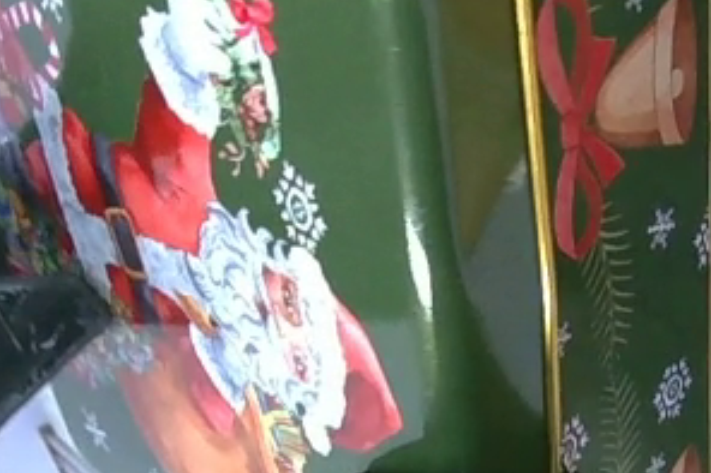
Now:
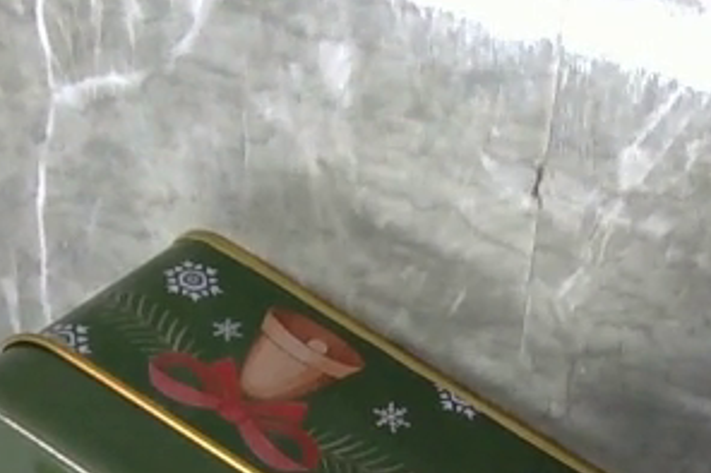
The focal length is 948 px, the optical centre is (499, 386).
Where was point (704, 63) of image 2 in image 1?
out of view
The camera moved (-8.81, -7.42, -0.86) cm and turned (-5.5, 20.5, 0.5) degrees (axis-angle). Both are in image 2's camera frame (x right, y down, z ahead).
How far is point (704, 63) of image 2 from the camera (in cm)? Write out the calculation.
Same point in image 1: out of view, so can't triangulate
Depth ≈ 12.7 cm
